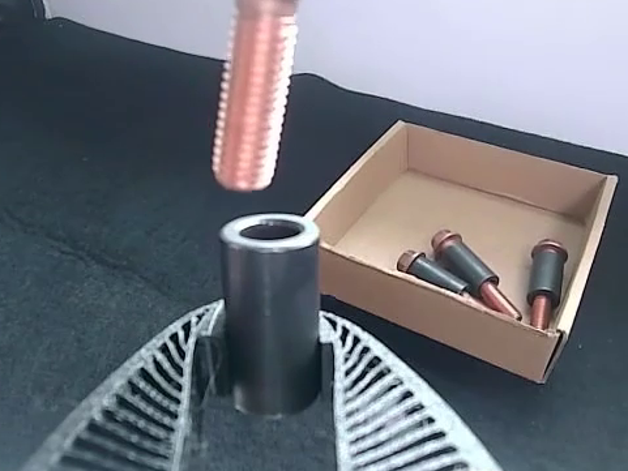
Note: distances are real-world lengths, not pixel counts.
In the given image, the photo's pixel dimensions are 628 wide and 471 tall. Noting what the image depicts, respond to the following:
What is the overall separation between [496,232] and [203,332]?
32.2 cm

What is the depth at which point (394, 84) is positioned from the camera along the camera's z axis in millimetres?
560

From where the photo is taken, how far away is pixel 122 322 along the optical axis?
34.8 cm

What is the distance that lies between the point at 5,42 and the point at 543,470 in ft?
2.385

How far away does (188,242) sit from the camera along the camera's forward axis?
0.406 m

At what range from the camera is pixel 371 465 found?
0.089 metres

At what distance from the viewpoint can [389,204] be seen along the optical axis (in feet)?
1.425

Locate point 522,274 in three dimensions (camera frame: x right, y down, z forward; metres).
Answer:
(0.132, 0.025, 0.374)

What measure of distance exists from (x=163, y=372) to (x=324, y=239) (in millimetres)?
286

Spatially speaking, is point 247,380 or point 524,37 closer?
point 247,380

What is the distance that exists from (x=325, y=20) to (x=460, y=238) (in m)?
0.283

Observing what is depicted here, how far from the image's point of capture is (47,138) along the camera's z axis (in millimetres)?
521

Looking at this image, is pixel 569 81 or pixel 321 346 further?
pixel 569 81

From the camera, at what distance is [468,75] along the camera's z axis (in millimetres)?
518

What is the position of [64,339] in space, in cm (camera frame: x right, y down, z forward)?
(-14.3, 6.0, 33.9)

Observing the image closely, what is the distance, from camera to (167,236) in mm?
412

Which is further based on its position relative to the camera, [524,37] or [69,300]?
[524,37]

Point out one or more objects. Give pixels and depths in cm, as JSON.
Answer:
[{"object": "sleeve", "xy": [266, 270], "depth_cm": 11.1}]
